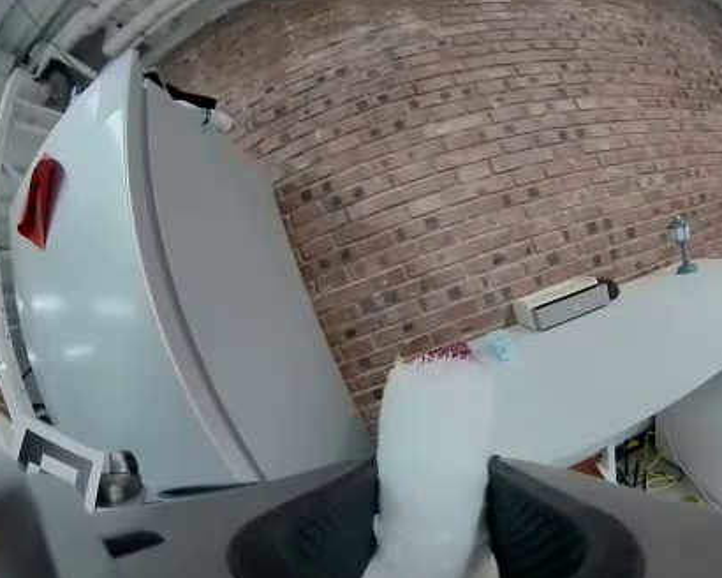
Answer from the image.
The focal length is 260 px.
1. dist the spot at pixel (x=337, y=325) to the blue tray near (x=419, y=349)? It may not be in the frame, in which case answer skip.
skip
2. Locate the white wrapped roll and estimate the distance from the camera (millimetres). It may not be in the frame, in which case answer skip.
(x=430, y=483), 67 millimetres
